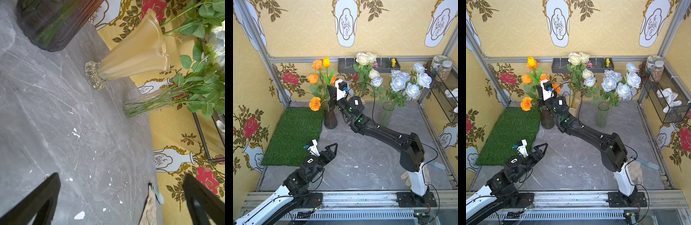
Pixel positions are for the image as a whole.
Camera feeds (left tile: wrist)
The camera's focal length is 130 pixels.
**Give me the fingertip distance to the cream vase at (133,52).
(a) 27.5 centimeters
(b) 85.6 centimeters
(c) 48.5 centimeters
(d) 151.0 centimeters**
a

